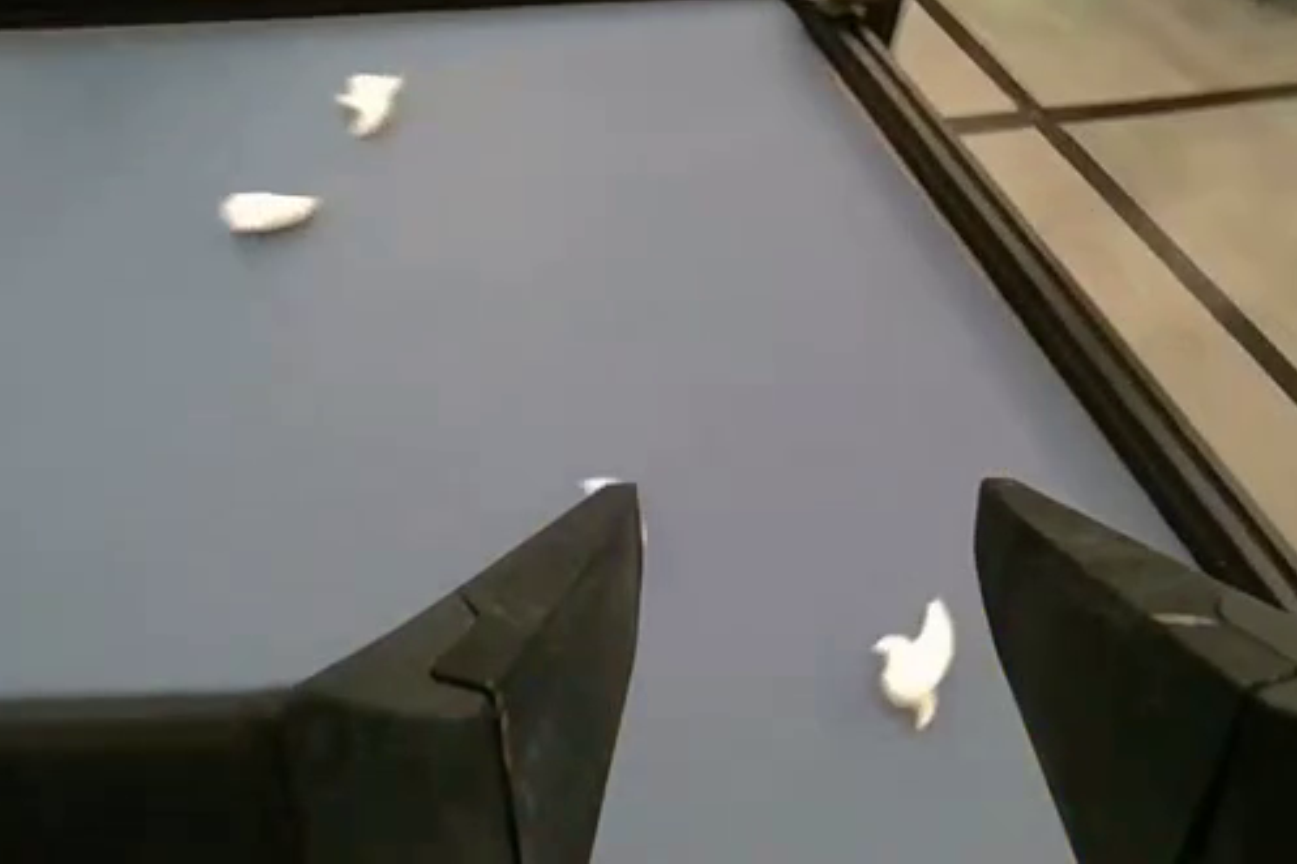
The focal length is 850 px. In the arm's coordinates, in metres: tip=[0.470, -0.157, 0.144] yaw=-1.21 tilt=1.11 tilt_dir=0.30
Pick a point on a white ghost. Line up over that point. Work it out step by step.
White ghost: pixel (919, 656)
Spot straight below the gripper: (698, 845)
Offset right in the image ≈ 0.062 m
Offset up in the image ≈ 0.049 m
Image right, in the arm's axes = (cos(yaw), sin(yaw)) = (cos(-1.21), sin(-1.21)) = (0.353, -0.936)
Image up, in the arm's axes = (-sin(yaw), cos(yaw)) = (0.936, 0.353)
Move = offset right × image right + offset up × image up = 0.062 × (0.353, -0.936) + 0.049 × (0.936, 0.353) = (0.068, -0.041) m
New position = tip + move = (0.470, -0.157) + (0.068, -0.041) = (0.538, -0.198) m
Distance to move = √(0.068² + (-0.041)²) = 0.079 m
Lined up before the move (within 0.02 m)? 0.079 ≥ 0.02, so no
